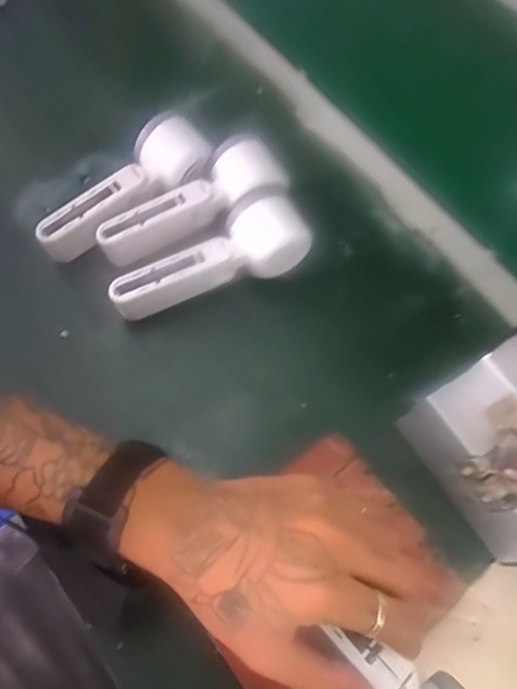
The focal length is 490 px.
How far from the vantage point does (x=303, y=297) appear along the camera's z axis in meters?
0.43

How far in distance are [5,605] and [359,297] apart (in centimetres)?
41.9

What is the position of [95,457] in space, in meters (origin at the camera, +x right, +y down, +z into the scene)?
(-0.093, 0.065, 0.281)

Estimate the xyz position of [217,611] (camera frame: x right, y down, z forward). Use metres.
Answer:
(-0.021, 0.134, 0.247)

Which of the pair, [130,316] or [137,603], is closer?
[137,603]

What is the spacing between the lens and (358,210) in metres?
0.45

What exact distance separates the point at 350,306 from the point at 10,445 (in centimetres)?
28.4

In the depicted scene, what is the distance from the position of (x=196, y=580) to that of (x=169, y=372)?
0.19 metres

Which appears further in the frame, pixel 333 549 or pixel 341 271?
pixel 341 271

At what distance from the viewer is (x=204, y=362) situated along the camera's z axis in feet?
1.36

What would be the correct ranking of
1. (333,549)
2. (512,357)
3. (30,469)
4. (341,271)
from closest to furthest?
(333,549), (30,469), (512,357), (341,271)

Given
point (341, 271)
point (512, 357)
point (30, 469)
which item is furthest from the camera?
point (341, 271)

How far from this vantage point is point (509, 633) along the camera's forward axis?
0.34m

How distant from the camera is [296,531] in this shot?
9.77 inches

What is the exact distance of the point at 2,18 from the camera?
57.5 cm

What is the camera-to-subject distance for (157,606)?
336mm

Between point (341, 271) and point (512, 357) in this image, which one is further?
point (341, 271)

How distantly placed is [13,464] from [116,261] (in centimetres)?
19.7

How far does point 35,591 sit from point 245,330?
1.024 feet

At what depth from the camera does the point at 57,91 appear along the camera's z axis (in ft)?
2.44

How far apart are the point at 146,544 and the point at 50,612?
10.65 inches

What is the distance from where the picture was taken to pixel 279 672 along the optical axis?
9.76 inches

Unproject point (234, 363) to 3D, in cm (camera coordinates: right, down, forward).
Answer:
(-2.0, 1.6, 41.3)
